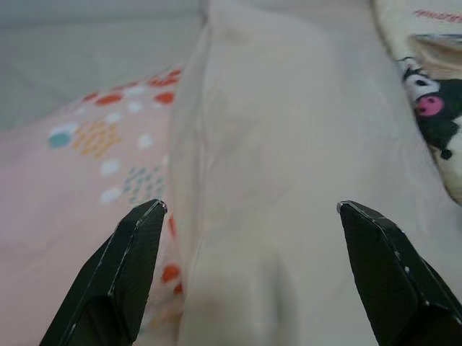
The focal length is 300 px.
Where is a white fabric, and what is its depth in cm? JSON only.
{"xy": [292, 124], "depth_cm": 30.1}
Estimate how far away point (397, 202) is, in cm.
27.3
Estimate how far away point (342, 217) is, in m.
0.114
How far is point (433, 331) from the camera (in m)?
0.066
